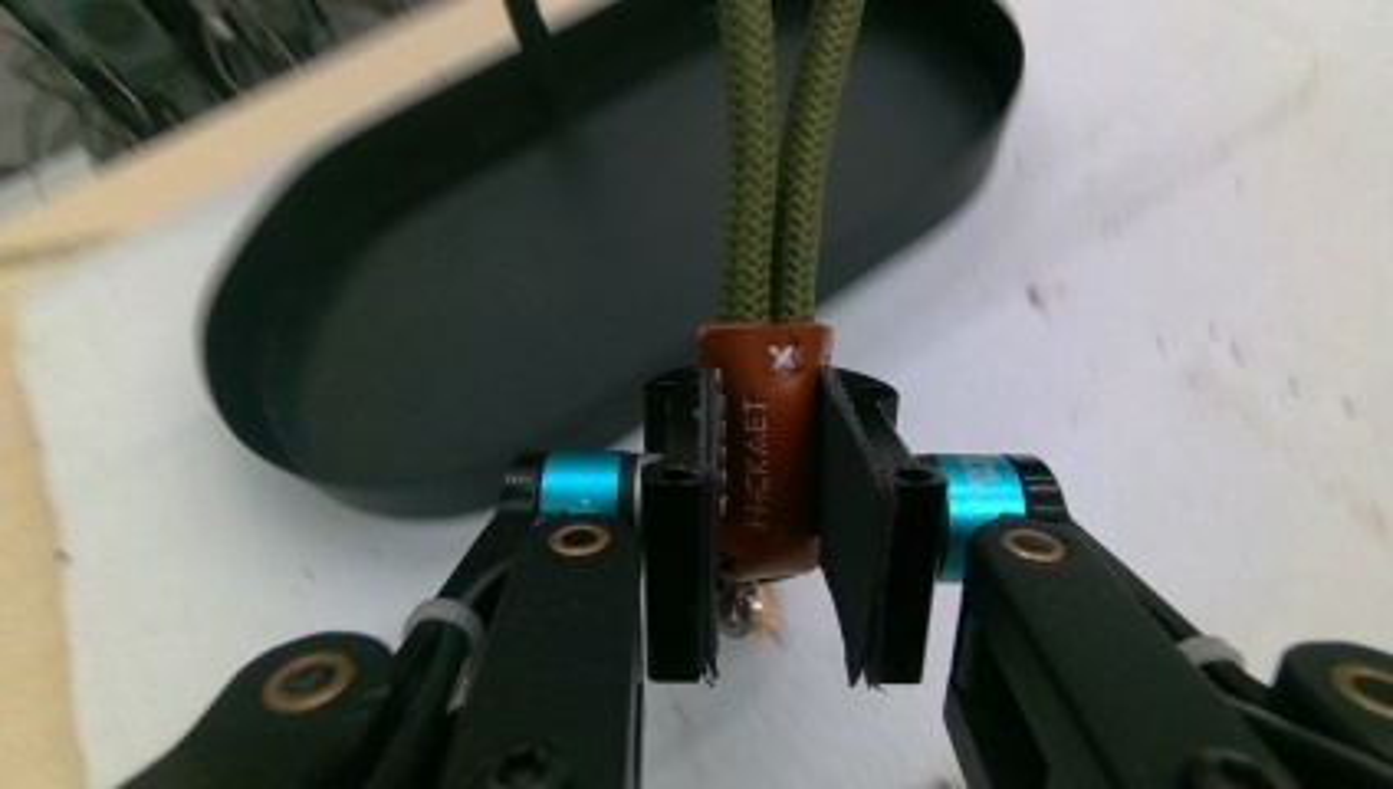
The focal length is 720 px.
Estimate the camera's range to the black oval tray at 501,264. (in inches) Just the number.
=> 10.3
